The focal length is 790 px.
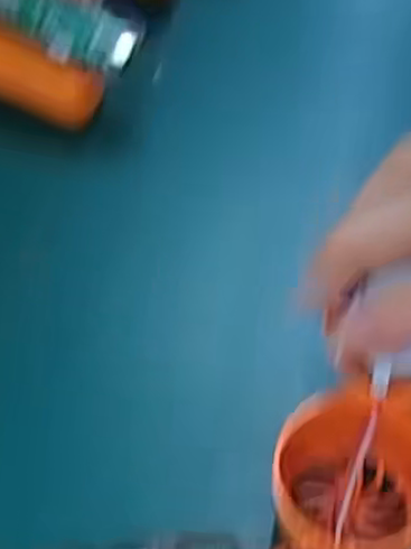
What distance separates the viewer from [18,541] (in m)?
0.329

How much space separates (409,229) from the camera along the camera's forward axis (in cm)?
19.5

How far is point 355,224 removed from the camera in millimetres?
205

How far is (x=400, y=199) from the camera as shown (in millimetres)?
200

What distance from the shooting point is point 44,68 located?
1.066ft

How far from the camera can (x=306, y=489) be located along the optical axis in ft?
0.802

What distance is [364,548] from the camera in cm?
19.9

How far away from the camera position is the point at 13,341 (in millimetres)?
353

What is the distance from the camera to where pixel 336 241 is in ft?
0.674
